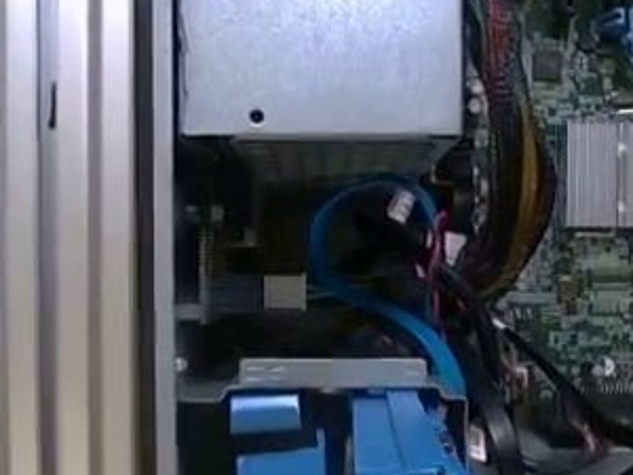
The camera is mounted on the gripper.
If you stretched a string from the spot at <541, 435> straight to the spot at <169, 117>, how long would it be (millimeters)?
218
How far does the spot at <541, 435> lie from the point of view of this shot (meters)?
0.330
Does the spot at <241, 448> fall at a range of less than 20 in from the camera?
yes
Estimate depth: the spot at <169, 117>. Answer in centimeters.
18.3
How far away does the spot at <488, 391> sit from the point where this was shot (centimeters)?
23.9
